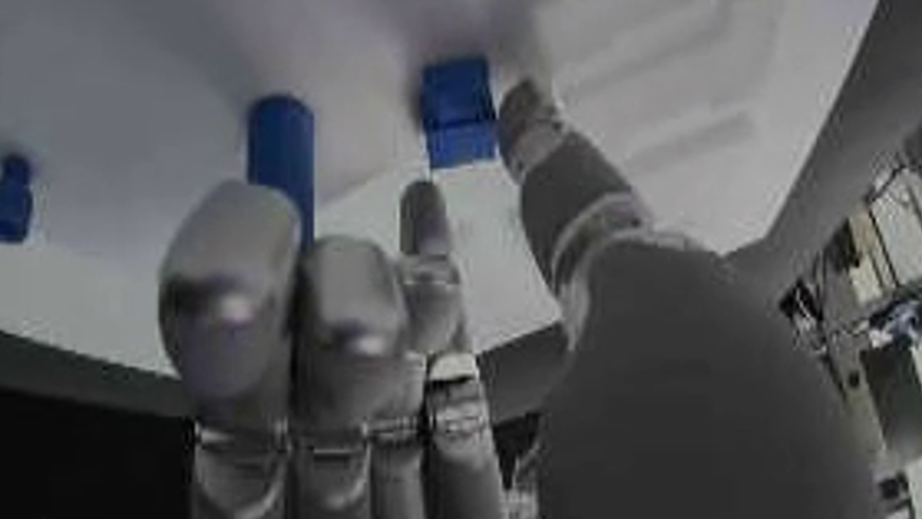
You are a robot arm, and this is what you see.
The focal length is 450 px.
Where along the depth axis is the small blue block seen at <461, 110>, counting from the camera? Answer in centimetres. 10.8
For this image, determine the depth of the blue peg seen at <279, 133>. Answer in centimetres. 9.0
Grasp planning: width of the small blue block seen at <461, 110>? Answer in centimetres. 1.8
